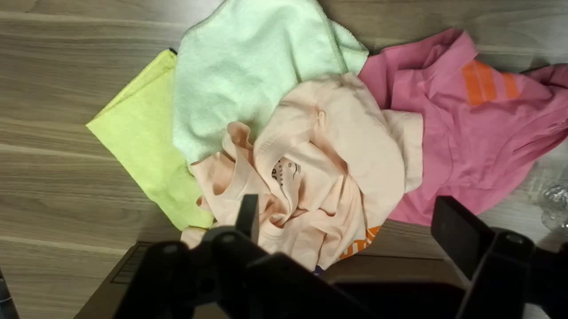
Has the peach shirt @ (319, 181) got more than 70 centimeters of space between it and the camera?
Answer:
no
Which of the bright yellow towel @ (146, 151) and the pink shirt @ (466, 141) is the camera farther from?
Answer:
the bright yellow towel
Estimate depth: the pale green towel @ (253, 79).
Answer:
about 35 centimeters
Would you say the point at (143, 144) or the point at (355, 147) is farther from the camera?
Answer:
the point at (143, 144)
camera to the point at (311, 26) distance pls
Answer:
about 33 centimeters
